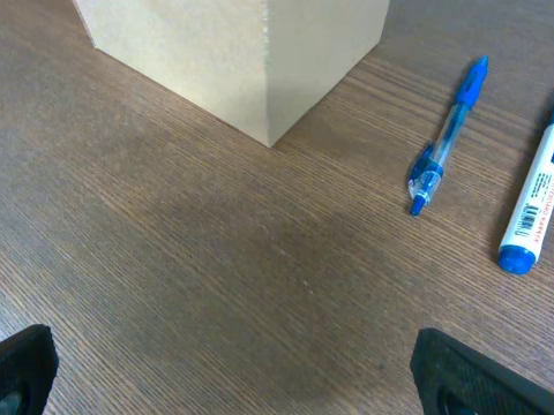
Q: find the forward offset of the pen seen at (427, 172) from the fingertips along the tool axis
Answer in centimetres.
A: 13.1
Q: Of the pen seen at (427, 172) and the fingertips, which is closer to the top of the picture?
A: the pen seen at (427, 172)
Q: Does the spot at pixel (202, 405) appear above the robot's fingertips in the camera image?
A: no
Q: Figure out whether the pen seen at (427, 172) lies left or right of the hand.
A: right
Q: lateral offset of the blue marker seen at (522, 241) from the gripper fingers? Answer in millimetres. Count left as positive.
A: -138
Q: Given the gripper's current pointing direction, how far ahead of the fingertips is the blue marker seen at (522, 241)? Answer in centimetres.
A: 8.5
